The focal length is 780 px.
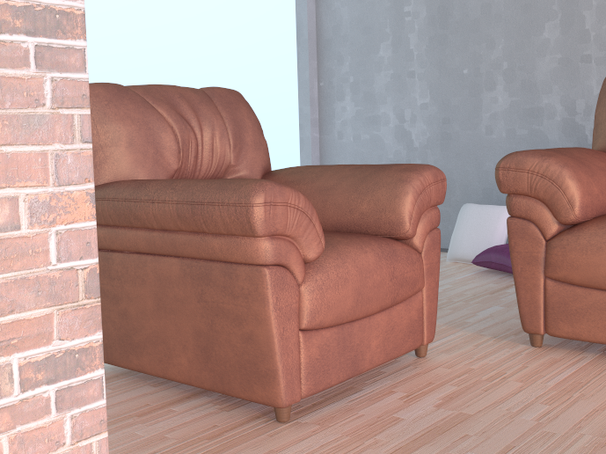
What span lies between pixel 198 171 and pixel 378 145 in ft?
8.34

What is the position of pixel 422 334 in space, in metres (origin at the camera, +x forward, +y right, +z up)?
(2.49, 0.38, -0.34)

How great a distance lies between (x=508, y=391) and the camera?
7.27 ft

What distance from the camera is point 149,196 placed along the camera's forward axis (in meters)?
2.05

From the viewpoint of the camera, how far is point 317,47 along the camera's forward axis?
5203 millimetres

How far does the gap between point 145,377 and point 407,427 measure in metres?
0.87

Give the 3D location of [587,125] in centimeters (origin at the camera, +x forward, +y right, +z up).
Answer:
(416, 150, 54)

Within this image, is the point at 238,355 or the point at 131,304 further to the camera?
the point at 131,304

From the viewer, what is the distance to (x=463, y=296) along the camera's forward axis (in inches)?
137

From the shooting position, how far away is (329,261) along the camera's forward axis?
2091mm

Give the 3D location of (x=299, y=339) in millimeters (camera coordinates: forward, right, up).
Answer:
(2005, -10, -287)

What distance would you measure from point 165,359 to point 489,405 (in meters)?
0.89

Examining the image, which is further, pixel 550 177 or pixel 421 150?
pixel 421 150

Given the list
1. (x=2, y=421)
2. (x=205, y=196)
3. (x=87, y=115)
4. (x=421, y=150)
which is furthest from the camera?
(x=421, y=150)

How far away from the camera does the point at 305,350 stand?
2.02 metres

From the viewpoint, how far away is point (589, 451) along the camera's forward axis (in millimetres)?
1796

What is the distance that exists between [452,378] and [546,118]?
7.82 feet

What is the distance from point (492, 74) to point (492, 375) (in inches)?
99.3

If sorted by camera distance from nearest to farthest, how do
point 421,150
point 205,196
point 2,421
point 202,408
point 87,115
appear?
1. point 2,421
2. point 87,115
3. point 205,196
4. point 202,408
5. point 421,150

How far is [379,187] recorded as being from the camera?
8.06 ft

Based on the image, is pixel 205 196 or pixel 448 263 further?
pixel 448 263

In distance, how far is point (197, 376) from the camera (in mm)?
2133

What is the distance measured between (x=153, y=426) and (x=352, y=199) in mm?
949
